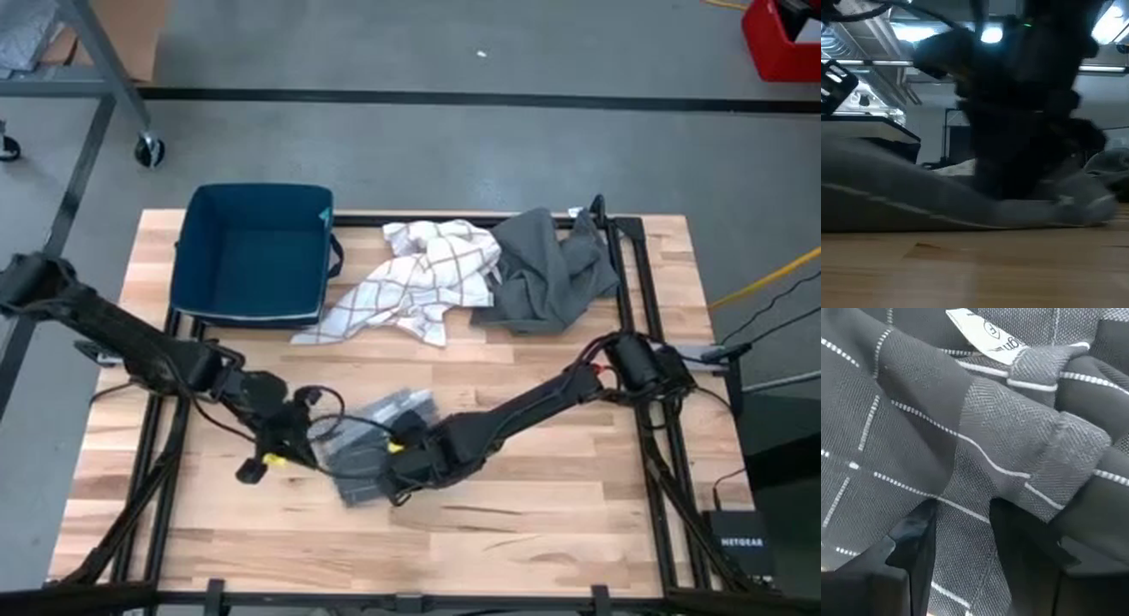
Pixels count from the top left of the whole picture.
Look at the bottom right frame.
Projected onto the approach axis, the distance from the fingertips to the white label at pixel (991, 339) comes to fifteen millimetres.
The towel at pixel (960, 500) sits five millimetres from the gripper's fingertips.
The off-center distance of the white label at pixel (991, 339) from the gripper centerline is eight millimetres to the right.
